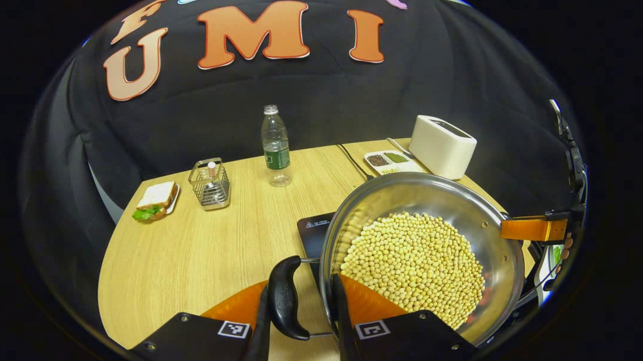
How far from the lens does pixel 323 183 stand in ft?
1.643

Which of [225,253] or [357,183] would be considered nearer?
[225,253]

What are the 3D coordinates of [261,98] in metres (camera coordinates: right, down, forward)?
(-0.195, -0.319, 0.567)

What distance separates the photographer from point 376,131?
2.593 feet

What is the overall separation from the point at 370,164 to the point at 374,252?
0.382 meters

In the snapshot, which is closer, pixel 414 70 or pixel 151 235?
pixel 151 235

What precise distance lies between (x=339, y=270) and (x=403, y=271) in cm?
7.9

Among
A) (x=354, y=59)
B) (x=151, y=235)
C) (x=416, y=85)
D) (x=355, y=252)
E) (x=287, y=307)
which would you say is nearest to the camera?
(x=287, y=307)

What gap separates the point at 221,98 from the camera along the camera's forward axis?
0.521 m

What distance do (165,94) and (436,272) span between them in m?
0.858

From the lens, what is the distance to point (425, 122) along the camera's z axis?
20.61 inches

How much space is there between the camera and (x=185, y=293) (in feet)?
0.704

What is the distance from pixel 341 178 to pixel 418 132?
0.336 metres

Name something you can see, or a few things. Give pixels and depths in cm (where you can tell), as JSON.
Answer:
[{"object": "water bottle", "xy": [276, 146]}, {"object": "black induction cooktop", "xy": [313, 232], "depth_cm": 30.5}, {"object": "steel pot", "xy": [431, 194], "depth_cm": 25.4}, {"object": "plate", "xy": [171, 207], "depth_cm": 38.4}, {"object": "wire basket", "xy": [209, 183]}]

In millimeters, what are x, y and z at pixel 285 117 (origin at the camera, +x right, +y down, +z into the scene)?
(-122, -259, 635)

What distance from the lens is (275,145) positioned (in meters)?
0.414

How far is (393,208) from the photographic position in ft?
0.833

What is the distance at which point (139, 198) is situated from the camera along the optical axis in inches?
16.00
